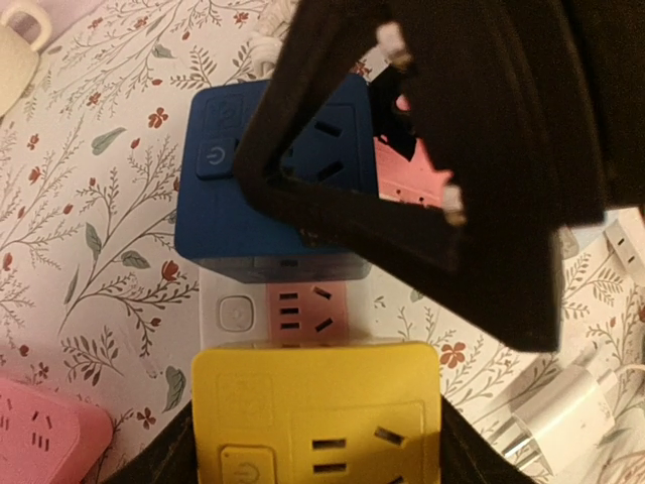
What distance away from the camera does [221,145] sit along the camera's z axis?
0.298ft

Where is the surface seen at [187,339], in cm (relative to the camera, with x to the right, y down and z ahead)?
(-7.1, 5.5, 17.1)

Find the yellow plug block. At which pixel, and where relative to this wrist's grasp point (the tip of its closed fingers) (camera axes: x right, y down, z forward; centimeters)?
(314, 404), offset (-0.1, -1.5, -2.4)

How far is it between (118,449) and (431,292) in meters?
0.210

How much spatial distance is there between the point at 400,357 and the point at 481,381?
11.3 centimetres

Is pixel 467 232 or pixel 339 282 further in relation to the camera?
pixel 339 282

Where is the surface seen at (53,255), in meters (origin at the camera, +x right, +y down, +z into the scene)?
(-0.187, 0.013, 0.192)

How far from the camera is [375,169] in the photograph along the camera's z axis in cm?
9.0

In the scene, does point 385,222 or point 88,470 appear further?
point 88,470

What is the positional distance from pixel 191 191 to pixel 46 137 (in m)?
0.247

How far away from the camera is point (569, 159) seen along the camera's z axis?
2.7 centimetres

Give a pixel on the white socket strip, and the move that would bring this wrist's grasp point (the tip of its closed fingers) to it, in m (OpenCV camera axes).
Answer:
(234, 316), offset (-0.035, -0.020, 0.041)

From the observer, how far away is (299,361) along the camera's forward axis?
0.238 feet

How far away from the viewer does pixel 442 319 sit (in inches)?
6.45

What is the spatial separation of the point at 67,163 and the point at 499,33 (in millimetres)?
283

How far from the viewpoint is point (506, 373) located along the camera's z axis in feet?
0.502

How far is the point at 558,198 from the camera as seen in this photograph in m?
0.030

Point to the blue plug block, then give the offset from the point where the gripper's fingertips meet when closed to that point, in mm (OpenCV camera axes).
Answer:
[217, 216], offset (-28, -57, -5)

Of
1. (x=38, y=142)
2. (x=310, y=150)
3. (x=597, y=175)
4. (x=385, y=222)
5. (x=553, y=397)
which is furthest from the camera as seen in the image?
(x=38, y=142)

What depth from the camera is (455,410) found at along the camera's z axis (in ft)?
0.255
